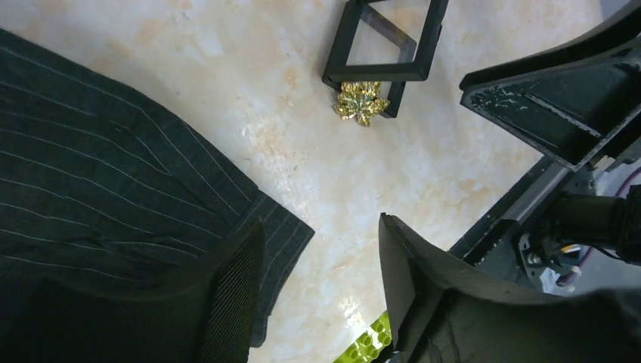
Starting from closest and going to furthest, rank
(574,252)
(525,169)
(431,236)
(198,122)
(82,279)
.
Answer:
(82,279)
(198,122)
(431,236)
(525,169)
(574,252)

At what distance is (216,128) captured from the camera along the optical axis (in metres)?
0.204

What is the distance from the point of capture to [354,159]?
0.259 metres

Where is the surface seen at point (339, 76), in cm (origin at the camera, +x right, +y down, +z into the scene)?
(0.9, -7.2, 22.5)

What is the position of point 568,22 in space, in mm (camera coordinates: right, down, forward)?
(320, -210, 426)

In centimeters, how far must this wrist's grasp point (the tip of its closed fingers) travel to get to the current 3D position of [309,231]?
8.8

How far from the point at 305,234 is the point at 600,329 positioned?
0.202m

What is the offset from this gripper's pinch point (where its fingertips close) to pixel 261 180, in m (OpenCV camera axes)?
(-0.043, -0.020, 0.071)

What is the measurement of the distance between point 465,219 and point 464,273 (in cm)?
27.3

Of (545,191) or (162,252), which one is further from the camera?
(545,191)

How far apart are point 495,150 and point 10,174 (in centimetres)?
39.3

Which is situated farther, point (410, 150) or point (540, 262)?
point (540, 262)

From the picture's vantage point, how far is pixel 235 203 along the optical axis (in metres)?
0.203

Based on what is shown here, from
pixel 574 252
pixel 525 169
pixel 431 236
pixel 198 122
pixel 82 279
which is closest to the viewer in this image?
pixel 82 279

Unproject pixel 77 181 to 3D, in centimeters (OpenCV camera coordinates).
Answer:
(-12.7, 0.0, 16.5)

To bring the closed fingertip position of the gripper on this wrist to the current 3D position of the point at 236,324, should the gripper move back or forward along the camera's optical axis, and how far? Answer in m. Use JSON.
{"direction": "back", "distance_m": 0.050}

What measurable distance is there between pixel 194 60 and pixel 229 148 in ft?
0.183

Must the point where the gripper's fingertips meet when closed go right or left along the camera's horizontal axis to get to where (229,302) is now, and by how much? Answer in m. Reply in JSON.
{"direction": "left", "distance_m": 0.027}

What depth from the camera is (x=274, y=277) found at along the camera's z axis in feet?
0.713

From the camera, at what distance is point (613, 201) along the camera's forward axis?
1.199ft

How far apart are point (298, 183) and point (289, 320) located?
0.327 ft

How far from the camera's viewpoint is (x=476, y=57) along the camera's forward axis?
33.2cm

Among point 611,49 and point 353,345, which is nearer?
point 611,49

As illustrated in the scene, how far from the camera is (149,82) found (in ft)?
0.601

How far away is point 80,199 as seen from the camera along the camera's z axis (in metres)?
0.167

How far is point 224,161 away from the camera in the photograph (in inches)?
7.76

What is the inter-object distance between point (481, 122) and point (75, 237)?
0.353 m
